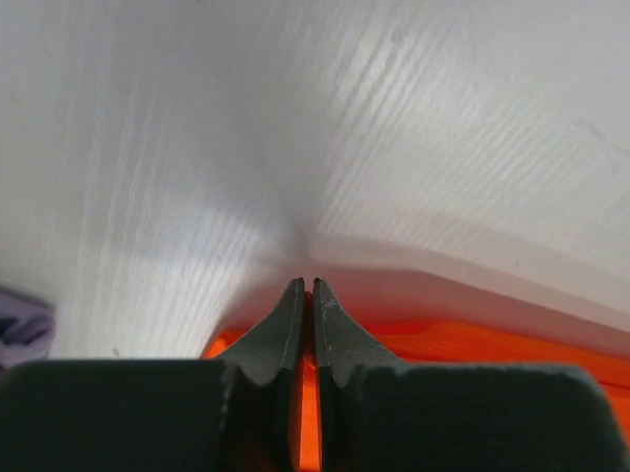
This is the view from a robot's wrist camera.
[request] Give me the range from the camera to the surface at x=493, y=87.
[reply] 12 centimetres
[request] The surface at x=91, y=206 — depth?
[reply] 14 centimetres
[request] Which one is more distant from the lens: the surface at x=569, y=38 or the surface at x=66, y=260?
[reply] the surface at x=66, y=260
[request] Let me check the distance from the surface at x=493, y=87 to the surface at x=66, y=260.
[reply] 16 centimetres
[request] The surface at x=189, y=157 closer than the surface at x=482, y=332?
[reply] yes
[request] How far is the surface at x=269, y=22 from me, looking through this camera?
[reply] 11 centimetres
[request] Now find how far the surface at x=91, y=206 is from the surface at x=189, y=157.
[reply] 4 centimetres
